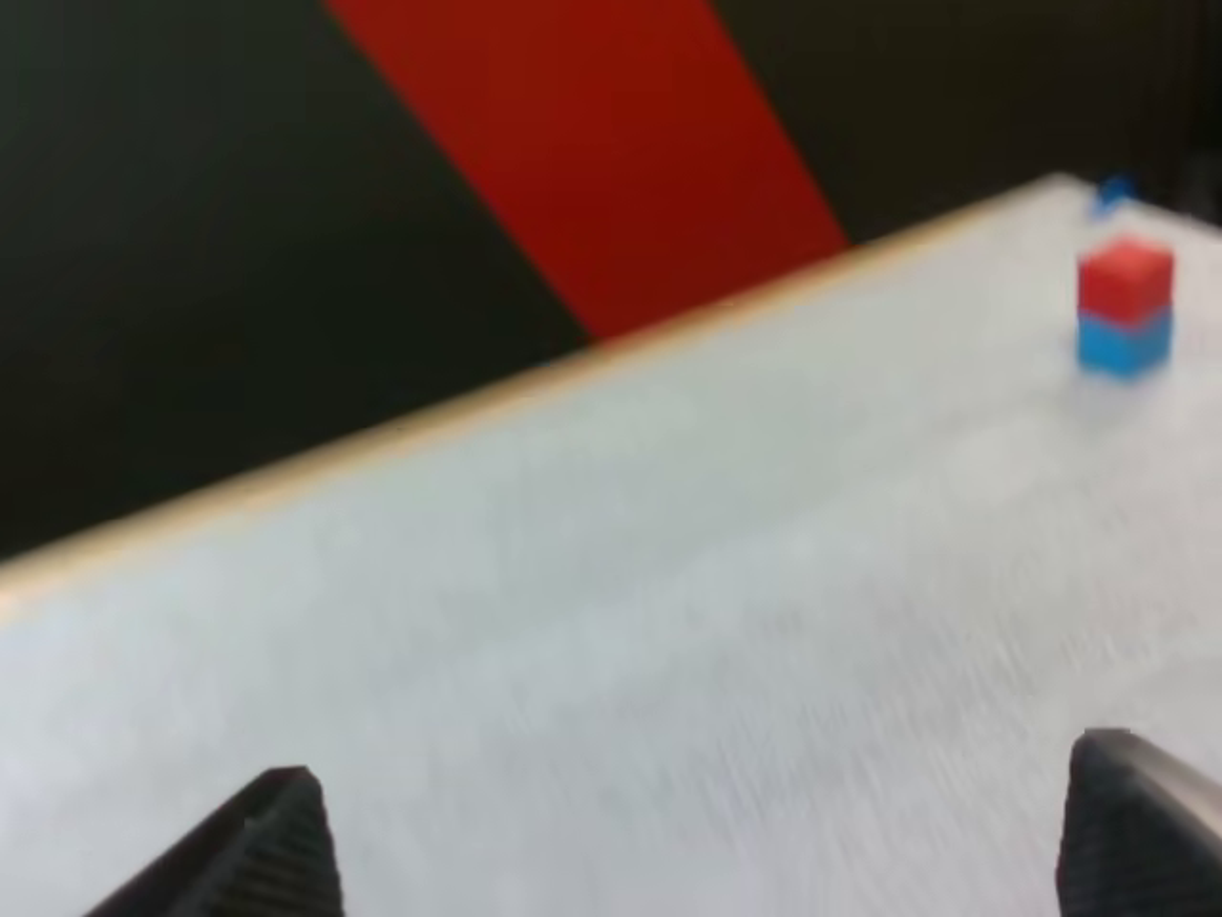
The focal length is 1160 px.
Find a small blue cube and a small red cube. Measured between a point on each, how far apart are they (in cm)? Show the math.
Small blue cube: pixel (1114, 348), depth ~ 71.8 cm
Small red cube: pixel (1127, 276), depth ~ 68.4 cm
Gap across the image ~ 3.9 cm
Depth gap = 71.8 - 68.4 = 3.4 cm
Total distance = sqrt(gap across the image**2 + depth gap**2) = sqrt(3.9**2 + 3.4**2) = 5.2 cm
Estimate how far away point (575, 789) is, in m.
0.530
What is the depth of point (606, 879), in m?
0.487
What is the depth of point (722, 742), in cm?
53.7
